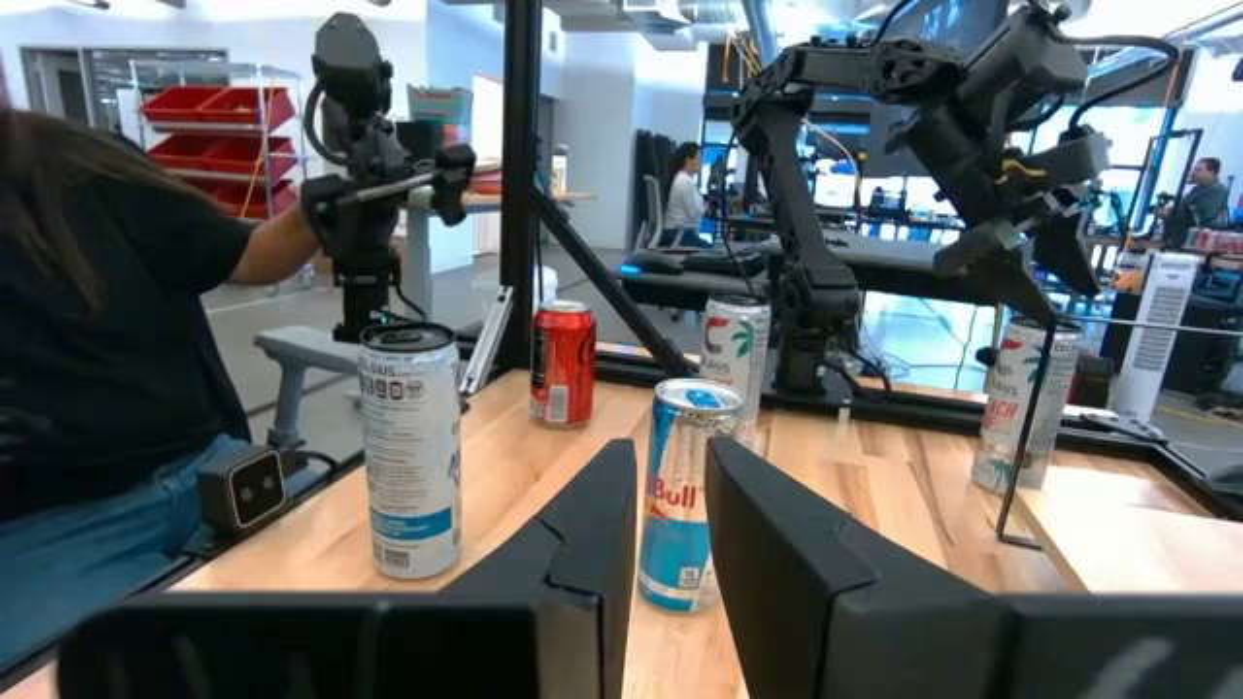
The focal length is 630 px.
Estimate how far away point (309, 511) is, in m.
0.451
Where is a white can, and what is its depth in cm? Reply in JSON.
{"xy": [731, 352], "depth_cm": 53.7}
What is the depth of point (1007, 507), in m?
0.489
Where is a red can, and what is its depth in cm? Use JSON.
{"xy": [564, 342], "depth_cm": 60.0}
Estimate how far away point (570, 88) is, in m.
4.858
